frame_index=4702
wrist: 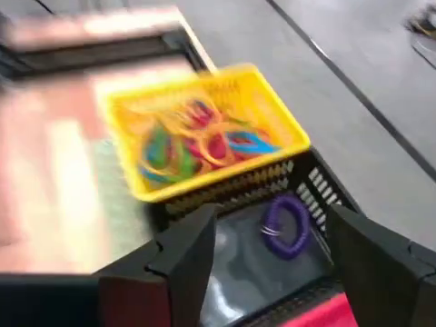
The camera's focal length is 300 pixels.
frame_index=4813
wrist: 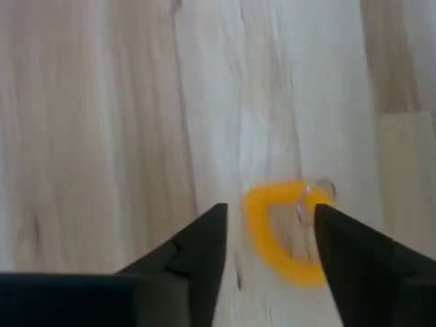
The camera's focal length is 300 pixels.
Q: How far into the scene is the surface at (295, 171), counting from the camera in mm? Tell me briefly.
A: 149 mm or so.
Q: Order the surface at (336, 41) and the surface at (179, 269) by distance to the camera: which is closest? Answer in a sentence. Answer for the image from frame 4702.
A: The surface at (179, 269) is the nearer one.
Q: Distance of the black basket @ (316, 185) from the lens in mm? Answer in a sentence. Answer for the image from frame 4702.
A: The camera is 257 mm from the black basket @ (316, 185).
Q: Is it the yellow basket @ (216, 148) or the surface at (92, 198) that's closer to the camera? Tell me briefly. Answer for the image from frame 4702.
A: Looks like the yellow basket @ (216, 148).
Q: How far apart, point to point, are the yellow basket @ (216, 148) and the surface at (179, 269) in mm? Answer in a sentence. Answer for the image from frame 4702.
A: The distance is about 193 mm.
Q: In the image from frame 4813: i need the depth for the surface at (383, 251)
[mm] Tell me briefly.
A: Estimated at 65 mm.
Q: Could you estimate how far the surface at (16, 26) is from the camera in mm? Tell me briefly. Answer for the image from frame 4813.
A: 137 mm from the camera.
